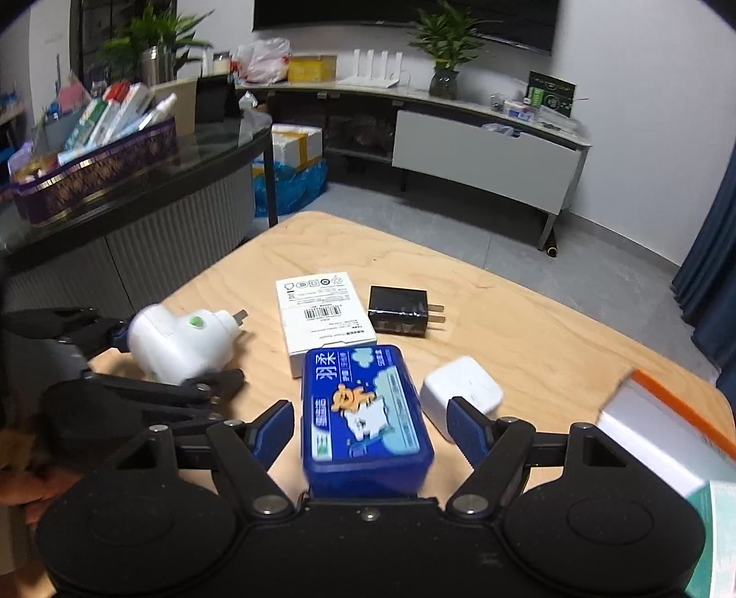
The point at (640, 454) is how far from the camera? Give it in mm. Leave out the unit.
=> 182
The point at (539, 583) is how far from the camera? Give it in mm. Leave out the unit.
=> 35
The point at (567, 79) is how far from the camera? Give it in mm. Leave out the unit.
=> 927
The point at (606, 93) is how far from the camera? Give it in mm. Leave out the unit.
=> 874
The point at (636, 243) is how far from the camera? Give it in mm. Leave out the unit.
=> 1210
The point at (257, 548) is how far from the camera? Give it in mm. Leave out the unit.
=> 44
